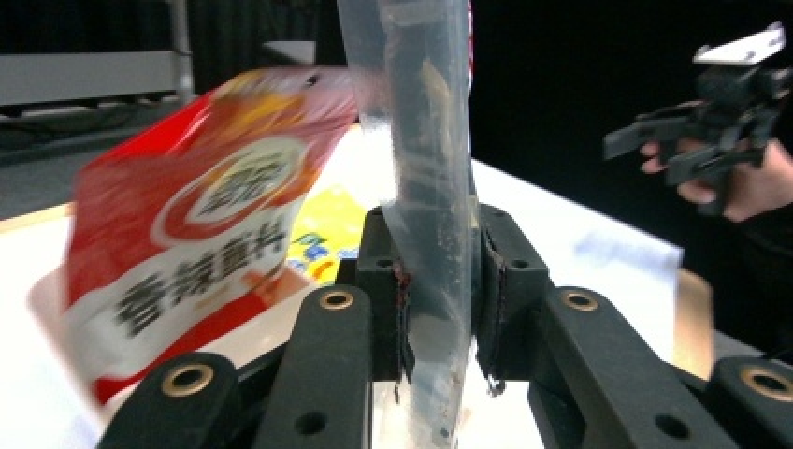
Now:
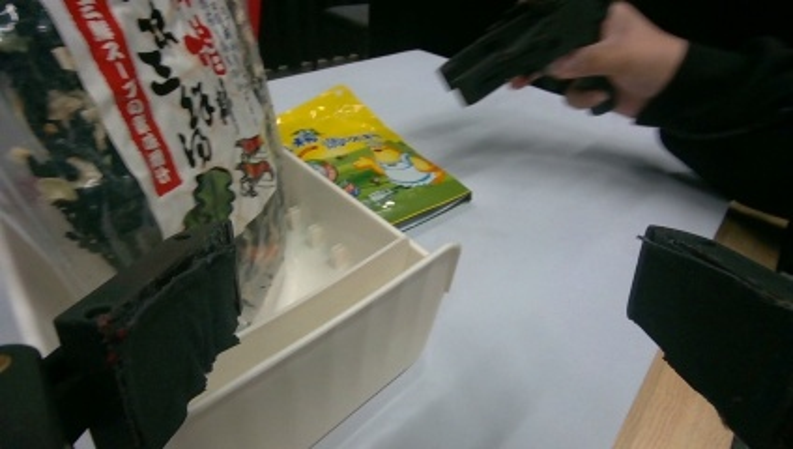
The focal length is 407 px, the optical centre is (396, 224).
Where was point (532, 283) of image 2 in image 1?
hidden
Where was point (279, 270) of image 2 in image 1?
hidden
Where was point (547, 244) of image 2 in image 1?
hidden
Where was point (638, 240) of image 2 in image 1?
hidden
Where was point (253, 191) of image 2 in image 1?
hidden
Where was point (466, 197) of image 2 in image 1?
hidden
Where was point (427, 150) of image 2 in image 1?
hidden
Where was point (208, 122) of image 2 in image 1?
hidden
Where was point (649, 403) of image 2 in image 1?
out of view
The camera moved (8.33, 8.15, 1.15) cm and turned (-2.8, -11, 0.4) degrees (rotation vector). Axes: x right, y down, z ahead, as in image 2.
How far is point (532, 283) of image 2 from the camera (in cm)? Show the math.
Match in image 1: hidden, so can't triangulate
Depth by eye ≈ 26.6 cm
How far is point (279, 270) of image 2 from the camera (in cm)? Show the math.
Match in image 1: hidden, so can't triangulate
Depth by eye ≈ 23.2 cm
